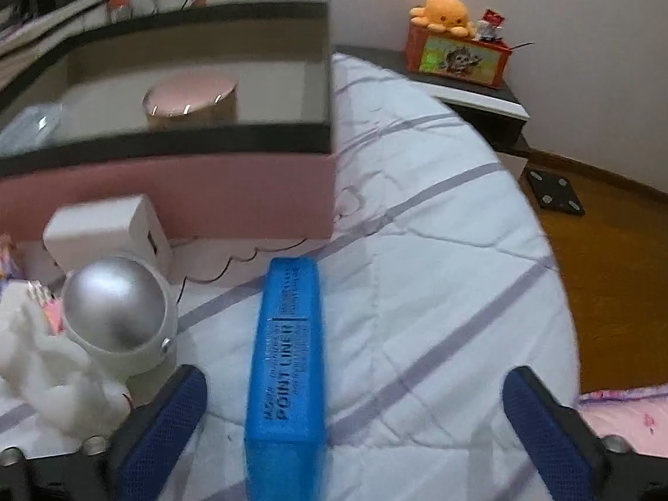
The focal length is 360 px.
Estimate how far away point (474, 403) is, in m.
0.12
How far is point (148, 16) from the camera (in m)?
0.24
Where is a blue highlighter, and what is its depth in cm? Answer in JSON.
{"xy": [286, 436], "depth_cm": 9.8}
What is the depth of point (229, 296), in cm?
14.1
